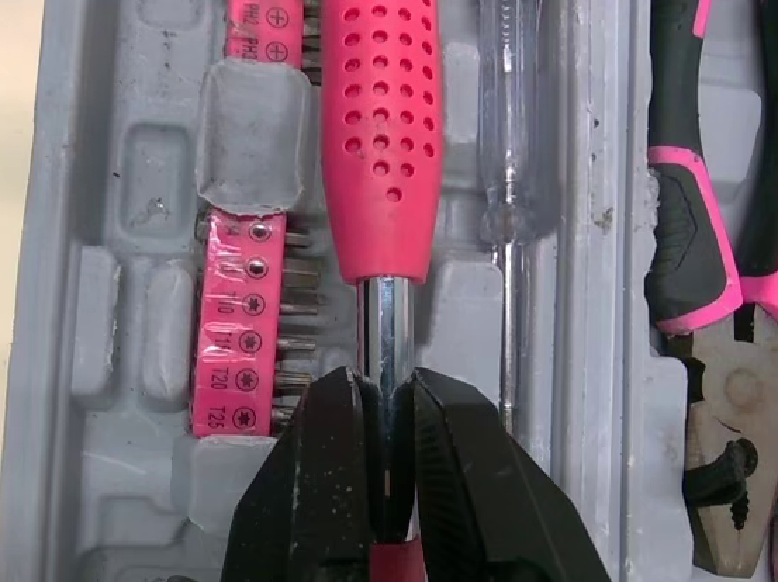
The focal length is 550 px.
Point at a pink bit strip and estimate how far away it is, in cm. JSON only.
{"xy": [245, 252], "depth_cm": 11.2}
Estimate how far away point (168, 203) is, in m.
0.124
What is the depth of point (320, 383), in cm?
9.0
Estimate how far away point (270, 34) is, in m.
0.114
